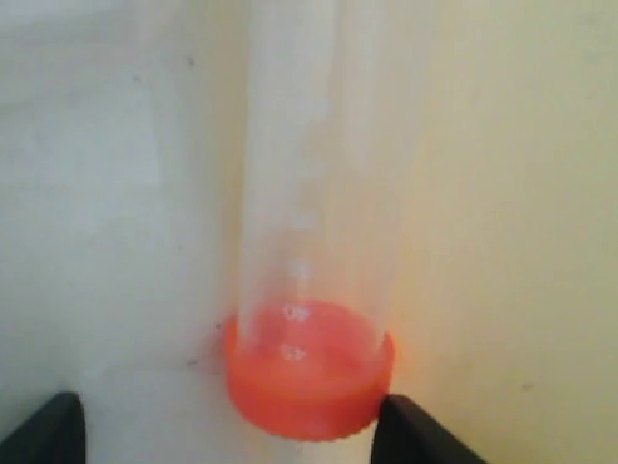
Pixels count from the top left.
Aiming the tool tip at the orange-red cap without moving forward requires 0.016 meters to the right and 0.011 meters up.
